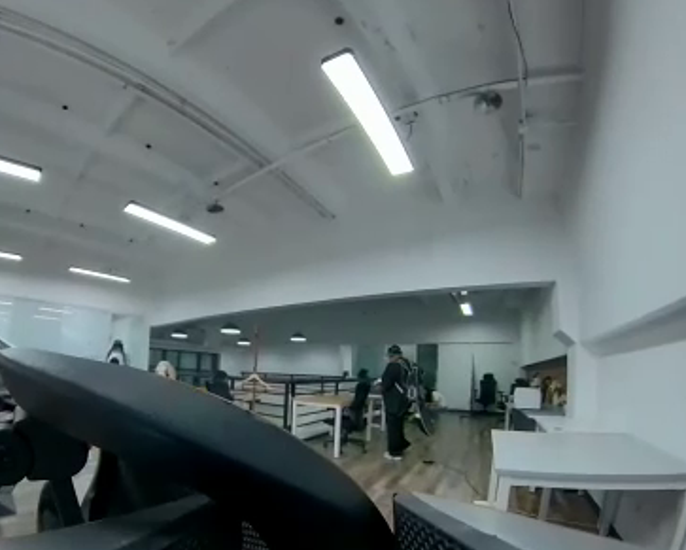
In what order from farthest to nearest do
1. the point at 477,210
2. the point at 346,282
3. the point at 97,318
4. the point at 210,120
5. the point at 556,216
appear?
the point at 97,318 > the point at 346,282 > the point at 477,210 > the point at 556,216 > the point at 210,120

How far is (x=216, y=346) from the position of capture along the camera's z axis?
596.5 cm

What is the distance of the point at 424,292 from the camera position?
342.3 cm

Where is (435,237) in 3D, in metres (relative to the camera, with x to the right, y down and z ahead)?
(1.112, -0.480, 3.508)

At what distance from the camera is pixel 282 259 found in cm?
457.2

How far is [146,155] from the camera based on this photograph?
3.126 metres

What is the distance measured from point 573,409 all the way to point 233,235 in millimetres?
5552

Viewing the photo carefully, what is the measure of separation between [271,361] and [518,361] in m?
5.232

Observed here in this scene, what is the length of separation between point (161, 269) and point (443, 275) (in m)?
6.064

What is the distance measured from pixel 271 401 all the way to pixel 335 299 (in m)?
1.946

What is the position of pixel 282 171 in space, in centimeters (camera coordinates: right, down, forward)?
(-67.8, -122.8, 335.5)

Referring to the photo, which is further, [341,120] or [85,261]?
[85,261]

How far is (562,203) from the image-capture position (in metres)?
2.767

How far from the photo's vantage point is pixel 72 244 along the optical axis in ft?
15.204

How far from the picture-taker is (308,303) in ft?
13.600

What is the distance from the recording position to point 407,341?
5.797 m

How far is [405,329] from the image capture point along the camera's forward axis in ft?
19.235

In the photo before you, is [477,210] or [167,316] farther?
[167,316]

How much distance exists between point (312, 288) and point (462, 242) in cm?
207.1

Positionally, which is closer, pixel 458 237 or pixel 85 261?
pixel 458 237

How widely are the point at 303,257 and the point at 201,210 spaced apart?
182.0 cm

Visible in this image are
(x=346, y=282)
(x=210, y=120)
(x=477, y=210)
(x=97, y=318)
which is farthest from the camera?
(x=97, y=318)

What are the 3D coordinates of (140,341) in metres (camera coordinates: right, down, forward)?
(-4.484, 1.237, 5.339)
